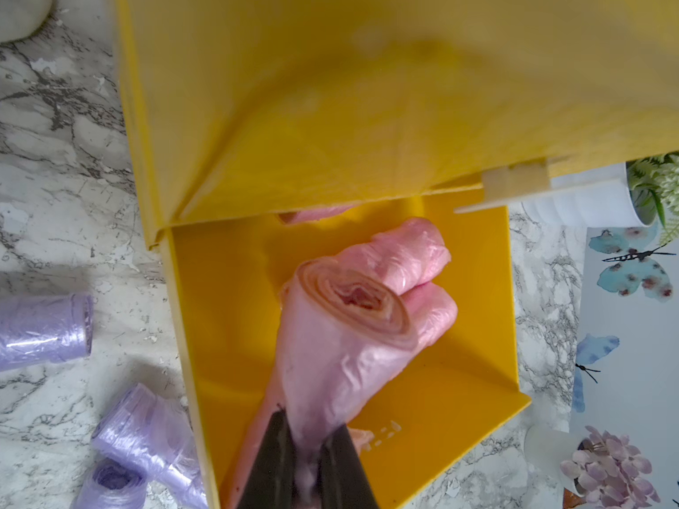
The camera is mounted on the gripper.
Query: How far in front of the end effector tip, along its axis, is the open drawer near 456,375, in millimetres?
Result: Approximately 79 mm.
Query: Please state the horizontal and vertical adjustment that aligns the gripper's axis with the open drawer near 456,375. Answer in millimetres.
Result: Right: 102 mm, down: 67 mm.
